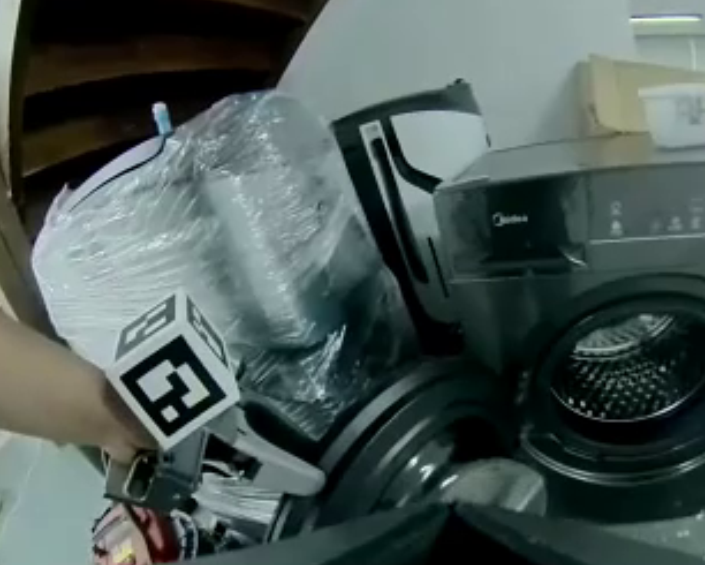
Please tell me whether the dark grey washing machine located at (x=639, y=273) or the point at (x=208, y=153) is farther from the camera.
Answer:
the point at (x=208, y=153)
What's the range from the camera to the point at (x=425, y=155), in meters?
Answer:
about 1.114 m
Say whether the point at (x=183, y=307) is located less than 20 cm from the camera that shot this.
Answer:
no
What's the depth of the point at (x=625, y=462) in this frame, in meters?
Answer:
about 0.489 m
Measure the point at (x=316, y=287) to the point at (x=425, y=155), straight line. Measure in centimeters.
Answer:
about 71.6 cm
